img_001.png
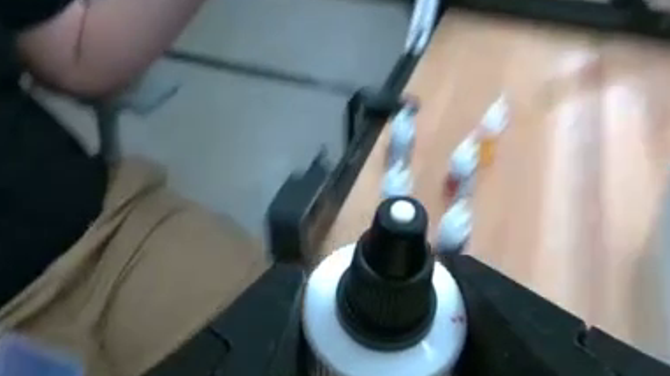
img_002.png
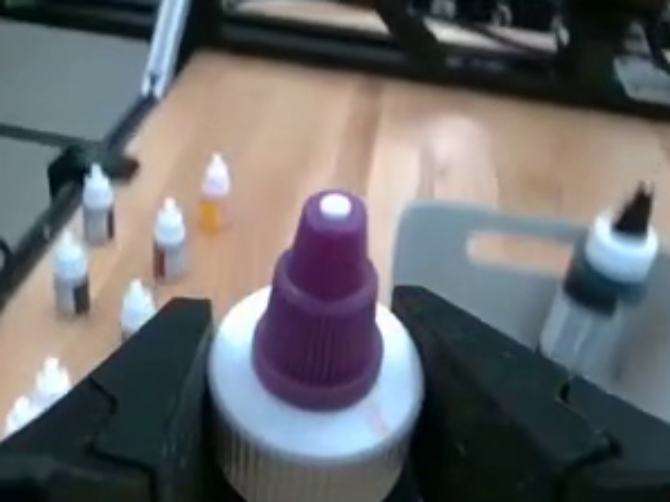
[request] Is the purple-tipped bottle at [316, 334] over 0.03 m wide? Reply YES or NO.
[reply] NO
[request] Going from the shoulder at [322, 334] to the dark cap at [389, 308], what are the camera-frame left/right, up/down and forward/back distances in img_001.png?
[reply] right: 0.010 m, up: 0.005 m, back: 0.005 m
